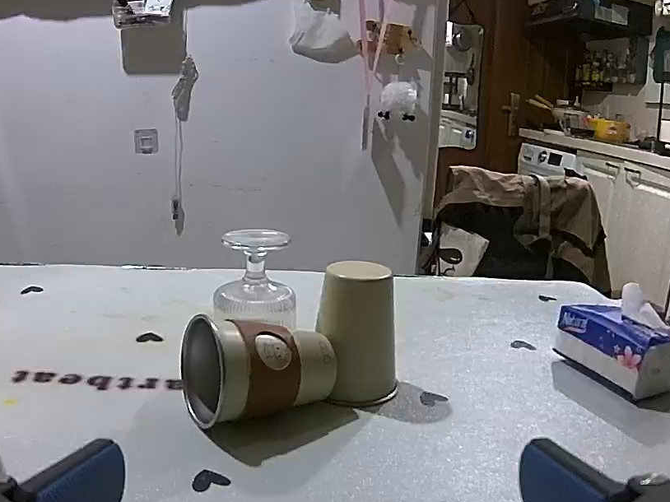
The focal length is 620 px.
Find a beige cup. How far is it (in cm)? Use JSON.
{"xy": [242, 369], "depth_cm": 41.3}
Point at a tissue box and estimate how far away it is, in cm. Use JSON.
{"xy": [635, 358], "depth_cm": 49.2}
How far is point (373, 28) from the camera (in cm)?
126.6
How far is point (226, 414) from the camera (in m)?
0.417
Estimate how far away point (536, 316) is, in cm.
71.1
